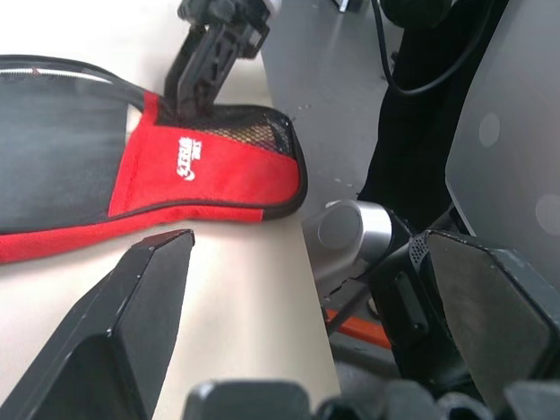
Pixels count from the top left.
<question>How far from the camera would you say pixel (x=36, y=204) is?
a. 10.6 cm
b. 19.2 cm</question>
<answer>b.</answer>
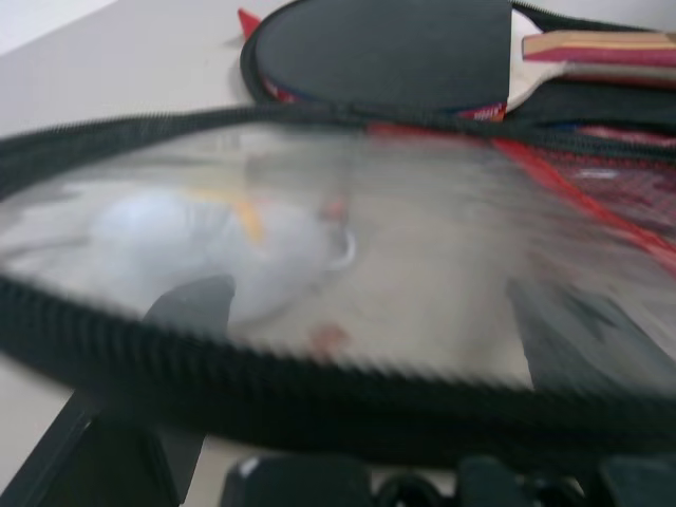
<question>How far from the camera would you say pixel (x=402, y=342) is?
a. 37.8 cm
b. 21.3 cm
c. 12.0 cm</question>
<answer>c.</answer>
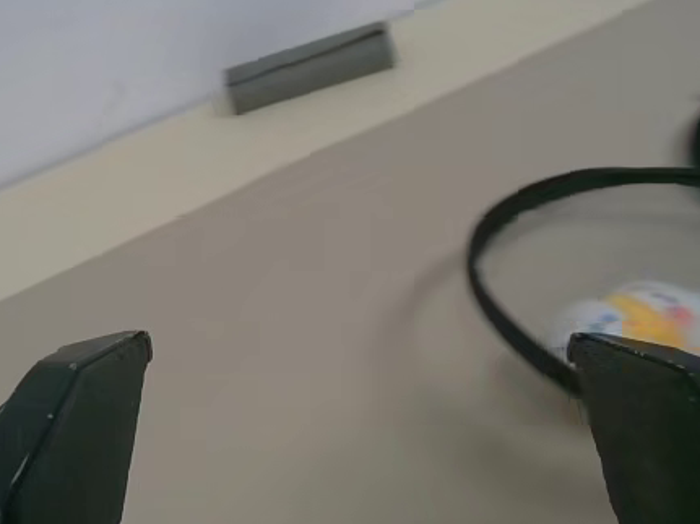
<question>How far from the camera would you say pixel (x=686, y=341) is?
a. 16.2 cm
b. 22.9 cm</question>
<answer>b.</answer>
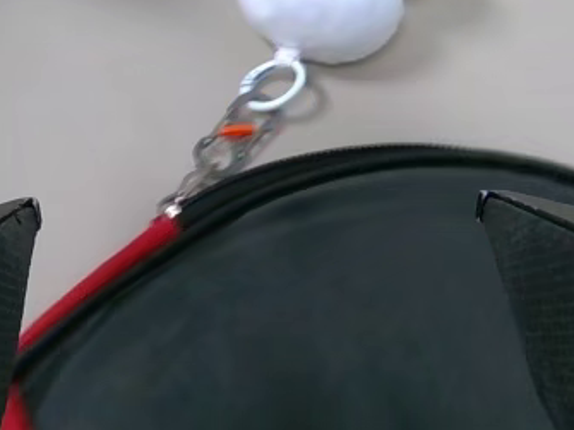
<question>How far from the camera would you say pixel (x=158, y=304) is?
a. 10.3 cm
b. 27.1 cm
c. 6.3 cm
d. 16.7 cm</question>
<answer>d.</answer>
